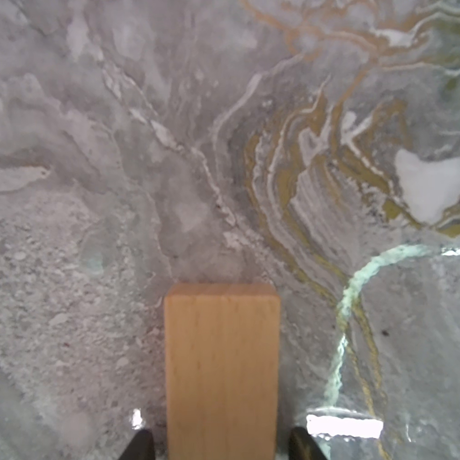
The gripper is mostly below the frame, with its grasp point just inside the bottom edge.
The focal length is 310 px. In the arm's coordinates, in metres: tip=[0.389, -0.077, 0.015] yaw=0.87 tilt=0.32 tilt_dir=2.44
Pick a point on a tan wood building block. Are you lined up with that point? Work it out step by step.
Tan wood building block: at (220, 378)
Where the gripper would land: (222, 442)
Offset right in the image: about 0.000 m
Offset up in the image: about 0.026 m
Image right, in the arm's axes = (cos(yaw), sin(yaw)) = (cos(0.87), sin(0.87)) = (0.645, 0.764)
Image up, in the arm's axes = (-sin(yaw), cos(yaw)) = (-0.764, 0.645)
Move = offset right * image right + offset up * image up = 0.000 * (0.645, 0.764) + 0.026 * (-0.764, 0.645) = (-0.020, 0.017) m
Goal = tip + move = (0.389, -0.077) + (-0.020, 0.017) = (0.369, -0.060) m
Distance to move = sqrt((-0.020)^2 + 0.017^2) = 0.026 m
Lined up (within 0.02 m)? 0.026 >= 0.02, so no
